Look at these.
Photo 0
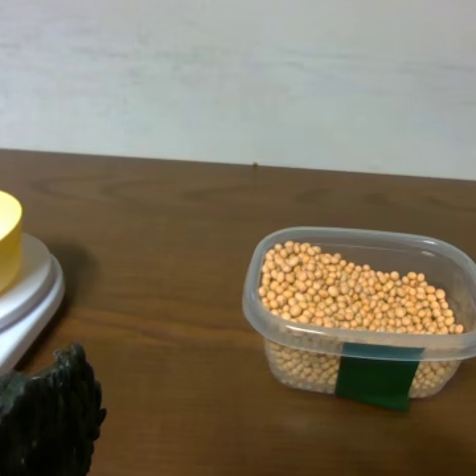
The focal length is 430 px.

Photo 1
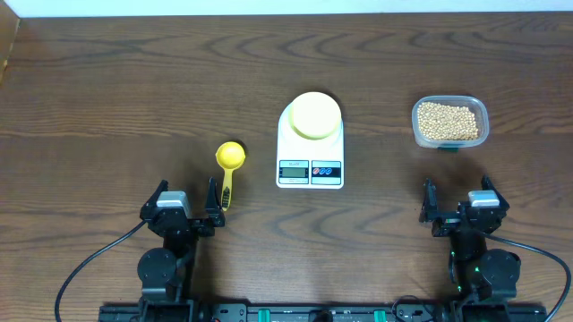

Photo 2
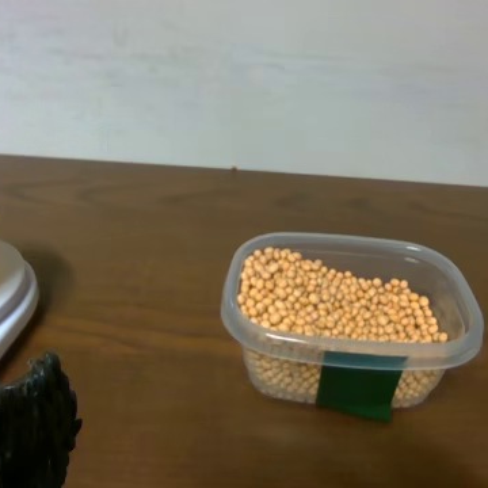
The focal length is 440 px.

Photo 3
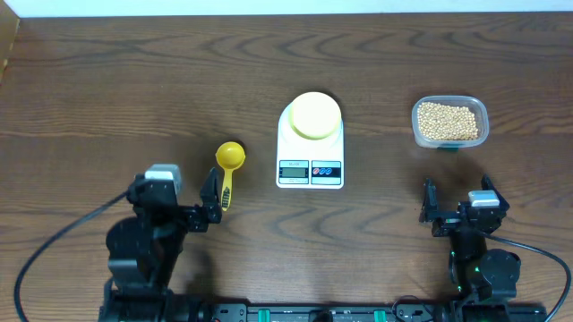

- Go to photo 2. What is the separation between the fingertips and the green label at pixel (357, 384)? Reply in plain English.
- Distance from the claw tips to the green label at pixel (357, 384) is estimated at 181 mm.
